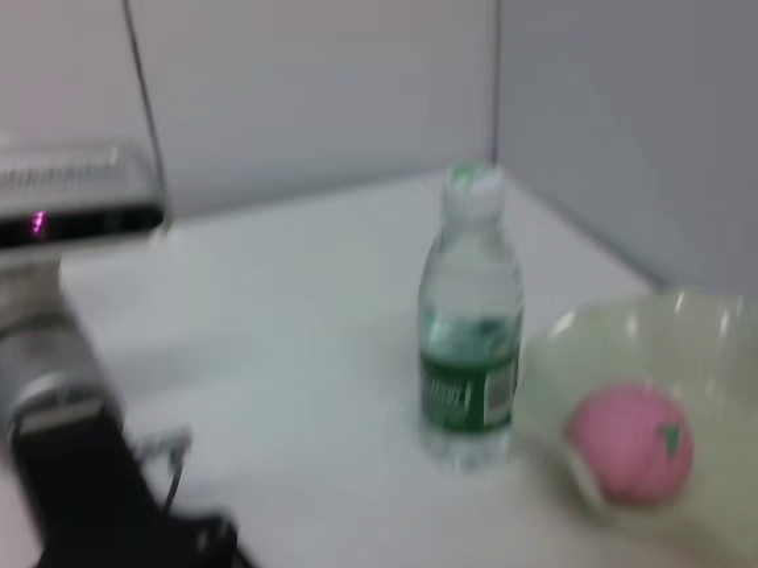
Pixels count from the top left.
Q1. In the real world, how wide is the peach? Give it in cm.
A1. 6.1

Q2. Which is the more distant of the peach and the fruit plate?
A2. fruit plate

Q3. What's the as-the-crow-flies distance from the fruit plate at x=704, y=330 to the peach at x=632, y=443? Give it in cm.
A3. 13.8

